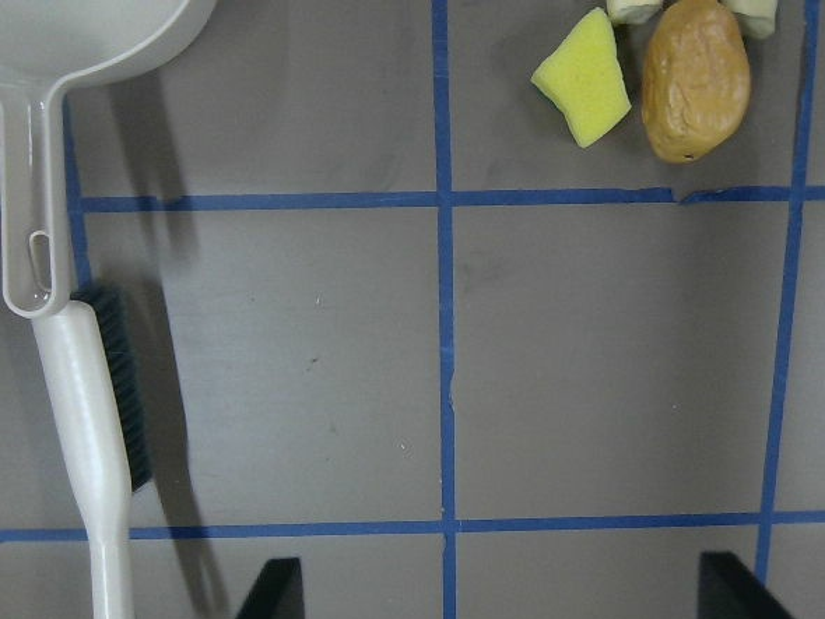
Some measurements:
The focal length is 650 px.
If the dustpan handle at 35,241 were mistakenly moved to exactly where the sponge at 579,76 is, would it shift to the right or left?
right
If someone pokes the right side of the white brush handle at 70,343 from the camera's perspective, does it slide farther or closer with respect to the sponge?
farther
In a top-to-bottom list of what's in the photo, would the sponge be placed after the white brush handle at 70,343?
no
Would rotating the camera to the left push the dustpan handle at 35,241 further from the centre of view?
no
